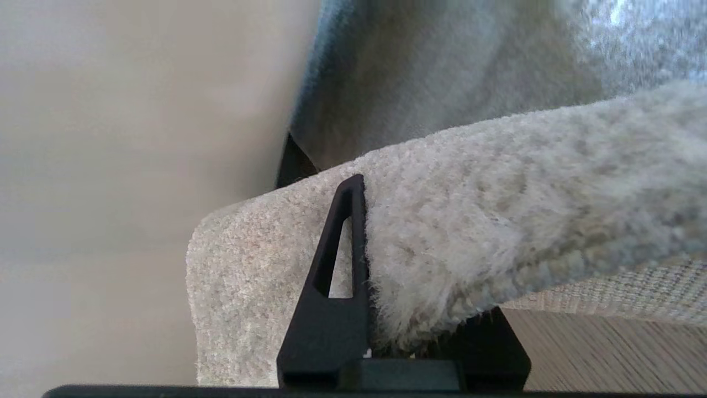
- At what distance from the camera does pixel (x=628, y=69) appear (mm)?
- 269 millimeters
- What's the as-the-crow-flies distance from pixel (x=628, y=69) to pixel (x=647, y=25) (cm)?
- 3.1 centimeters
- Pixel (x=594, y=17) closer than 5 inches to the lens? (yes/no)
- no
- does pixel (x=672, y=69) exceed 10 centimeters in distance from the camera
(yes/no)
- yes
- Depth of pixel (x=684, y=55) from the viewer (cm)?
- 24.8 centimeters
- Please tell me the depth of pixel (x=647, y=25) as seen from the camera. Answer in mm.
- 262 millimeters
